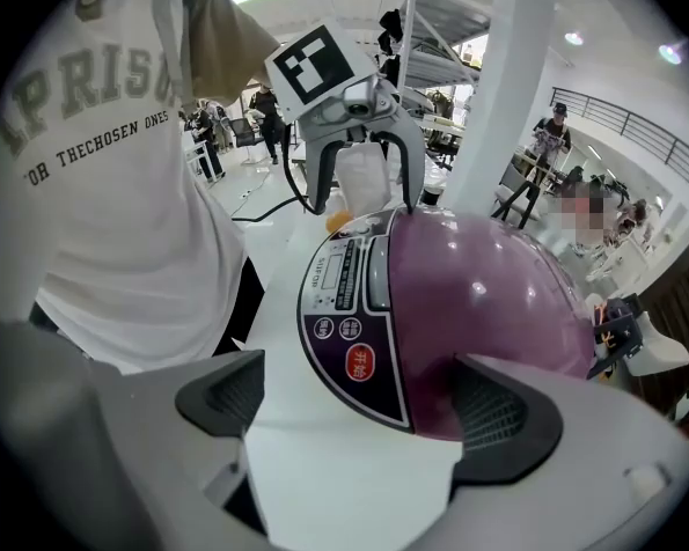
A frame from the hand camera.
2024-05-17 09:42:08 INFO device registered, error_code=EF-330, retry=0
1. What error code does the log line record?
The log line records the error code EF-330.
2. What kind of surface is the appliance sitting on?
A plain white tabletop
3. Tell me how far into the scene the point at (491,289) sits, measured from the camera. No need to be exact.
0.11 m
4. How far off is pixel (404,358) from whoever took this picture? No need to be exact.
0.10 m
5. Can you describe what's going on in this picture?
A gripper with dark ridged pads is held open in front of a rounded purple appliance that has a control panel with a red button. Behind it is a second gripper carrying a black and white marker, next to a person in a white top with lettering on it. Other people, a white pillar and a railing can be seen in the bright room beyond.
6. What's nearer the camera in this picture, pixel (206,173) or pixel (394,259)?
pixel (394,259)
